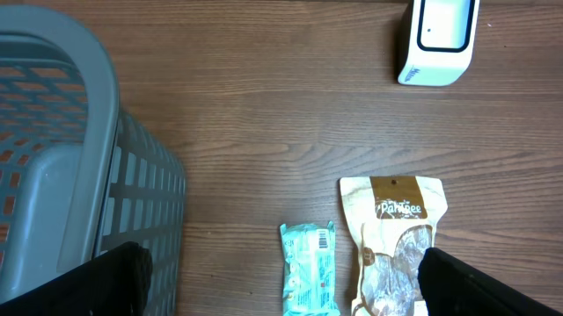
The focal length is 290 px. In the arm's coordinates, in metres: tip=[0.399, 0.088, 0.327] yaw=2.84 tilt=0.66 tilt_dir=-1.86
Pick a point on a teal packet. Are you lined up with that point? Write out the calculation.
Teal packet: pixel (308, 240)
Spot straight below the gripper: (282, 227)
Gap right in the picture ~ 0.036 m
Gap up in the picture ~ -0.016 m
Picture right, in the arm's axes = (cos(yaw), sin(yaw)) = (cos(2.84), sin(2.84)) = (-0.955, 0.297)
Picture up, in the arm's axes = (-sin(yaw), cos(yaw)) = (-0.297, -0.955)
Move = gap right * picture right + gap up * picture up = 0.036 * (-0.955, 0.297) + (-0.016) * (-0.297, -0.955) = (-0.030, 0.026) m
Target = tip + move = (0.399, 0.088) + (-0.030, 0.026) = (0.369, 0.114) m
Distance to move = sqrt((-0.030)**2 + 0.026**2) = 0.040 m
Lined up (within 0.02 m)? 0.040 >= 0.02, so no
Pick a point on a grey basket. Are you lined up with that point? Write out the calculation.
Grey basket: pixel (92, 180)
Spot straight below the gripper: (282, 227)
Gap right in the picture ~ -0.101 m
Gap up in the picture ~ 0.031 m
Picture right, in the arm's axes = (cos(yaw), sin(yaw)) = (cos(2.84), sin(2.84)) = (-0.955, 0.297)
Picture up, in the arm's axes = (-sin(yaw), cos(yaw)) = (-0.297, -0.955)
Move = gap right * picture right + gap up * picture up = -0.101 * (-0.955, 0.297) + 0.031 * (-0.297, -0.955) = (0.087, -0.060) m
Target = tip + move = (0.399, 0.088) + (0.087, -0.060) = (0.486, 0.028) m
Distance to move = sqrt(0.087**2 + (-0.060)**2) = 0.106 m
Lined up (within 0.02 m)? 0.106 >= 0.02, so no
